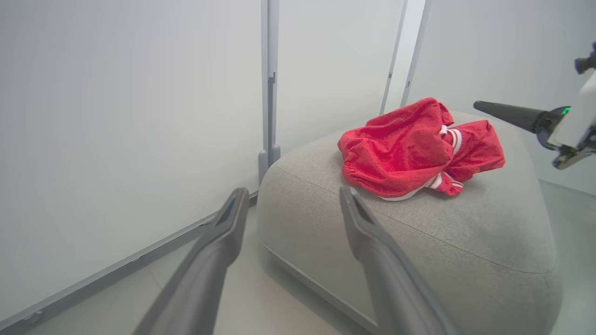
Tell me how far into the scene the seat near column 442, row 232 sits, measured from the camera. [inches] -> 13.4 inches
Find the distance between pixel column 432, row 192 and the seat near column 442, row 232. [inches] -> 3.2 inches
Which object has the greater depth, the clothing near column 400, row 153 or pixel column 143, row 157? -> Pixel column 143, row 157
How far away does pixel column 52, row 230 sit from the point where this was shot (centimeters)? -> 43.7 centimeters
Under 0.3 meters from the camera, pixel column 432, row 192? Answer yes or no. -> No
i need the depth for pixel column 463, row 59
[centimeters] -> 119.2 centimeters
